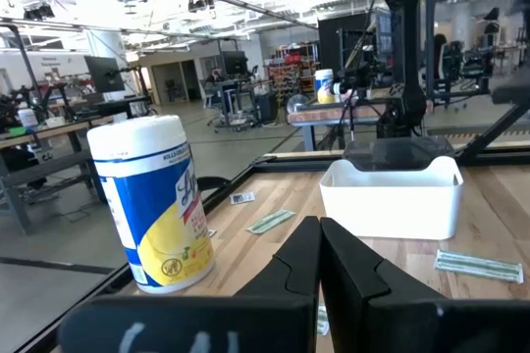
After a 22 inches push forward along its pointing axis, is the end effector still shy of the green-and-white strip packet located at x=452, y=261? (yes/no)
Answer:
No.
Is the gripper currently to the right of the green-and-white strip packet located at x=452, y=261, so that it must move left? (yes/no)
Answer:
No.
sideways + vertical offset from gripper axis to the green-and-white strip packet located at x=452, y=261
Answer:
7.1 inches to the right and 6.6 inches down.
